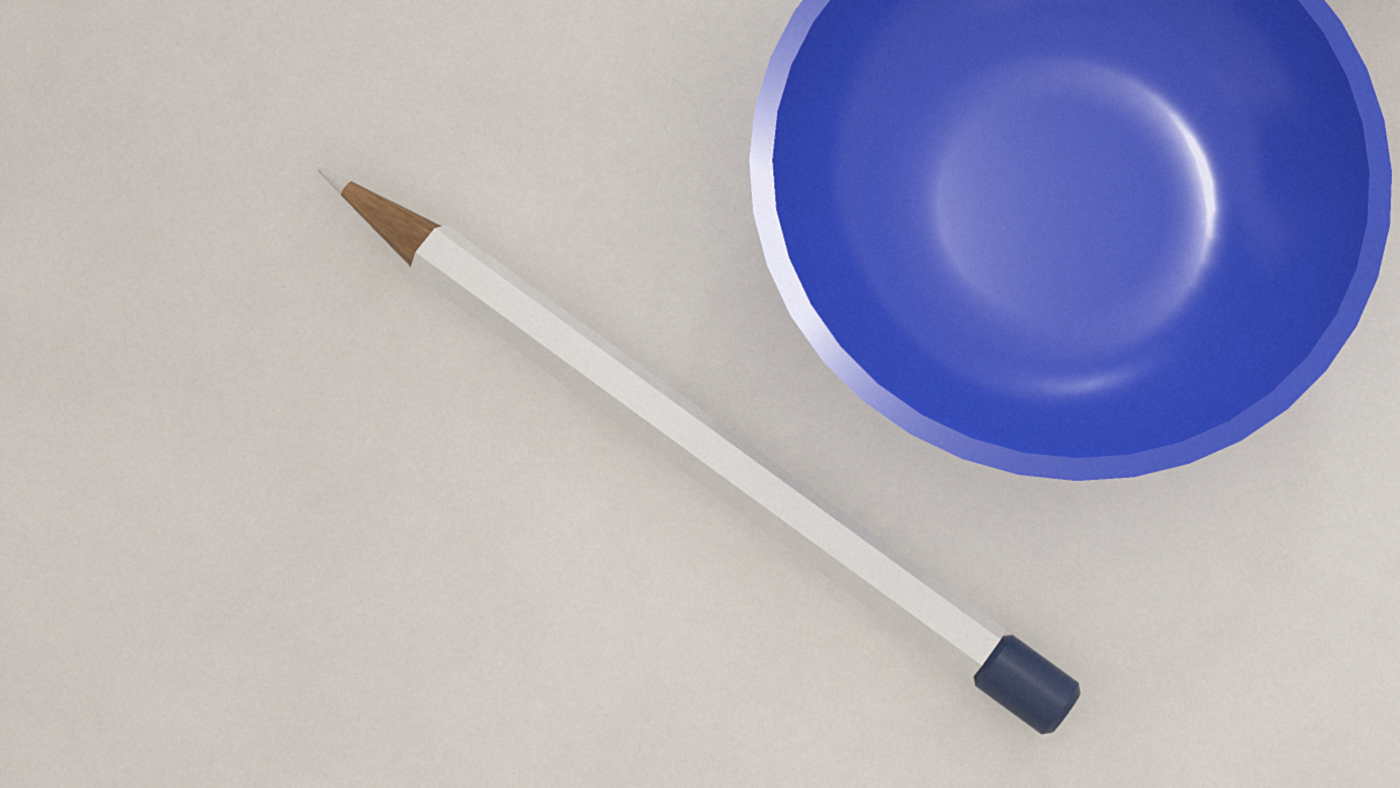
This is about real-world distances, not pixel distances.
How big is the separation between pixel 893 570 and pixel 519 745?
0.055 m

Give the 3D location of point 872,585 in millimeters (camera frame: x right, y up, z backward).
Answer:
(23, -25, -293)

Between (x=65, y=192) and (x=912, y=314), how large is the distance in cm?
12.1

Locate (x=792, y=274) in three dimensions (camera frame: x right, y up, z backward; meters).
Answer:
(0.012, 0.016, -0.290)

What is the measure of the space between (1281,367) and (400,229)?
12.0 cm

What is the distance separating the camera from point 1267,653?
0.299 meters

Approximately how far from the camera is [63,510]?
0.304m

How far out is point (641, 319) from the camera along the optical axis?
1.018 ft

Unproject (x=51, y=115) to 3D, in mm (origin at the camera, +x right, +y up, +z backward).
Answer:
(-93, 40, -317)

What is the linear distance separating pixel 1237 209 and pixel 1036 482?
0.048 meters

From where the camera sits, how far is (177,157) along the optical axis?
31.6 centimetres

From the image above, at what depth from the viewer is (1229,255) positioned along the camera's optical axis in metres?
0.307

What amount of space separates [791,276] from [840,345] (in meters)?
0.011

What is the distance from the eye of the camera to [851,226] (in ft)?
1.007

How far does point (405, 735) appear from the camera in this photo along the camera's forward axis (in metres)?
0.297

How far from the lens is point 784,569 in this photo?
0.991 ft

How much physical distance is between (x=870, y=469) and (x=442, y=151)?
0.250 feet

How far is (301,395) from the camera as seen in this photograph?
30.8 centimetres
